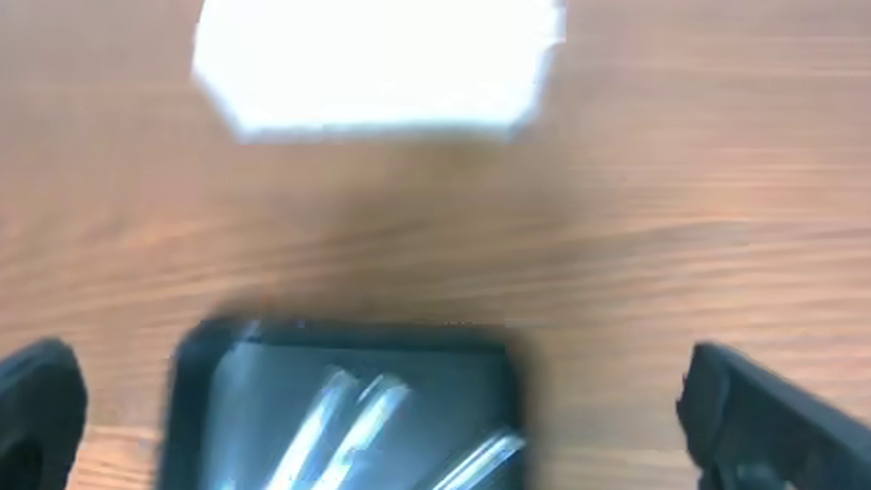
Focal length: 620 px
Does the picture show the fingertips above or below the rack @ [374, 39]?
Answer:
In the picture, the fingertips are below the rack @ [374, 39].
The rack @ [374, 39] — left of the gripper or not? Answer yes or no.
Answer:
Yes.
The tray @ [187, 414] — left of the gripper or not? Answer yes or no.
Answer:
Yes.
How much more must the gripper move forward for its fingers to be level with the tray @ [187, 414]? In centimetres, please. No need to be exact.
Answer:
Still 15 cm.
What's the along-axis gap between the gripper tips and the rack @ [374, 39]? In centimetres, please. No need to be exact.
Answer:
Still 26 cm.
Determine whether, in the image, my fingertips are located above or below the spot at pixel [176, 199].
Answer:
The fingertips appear below the spot at pixel [176, 199] in the image.
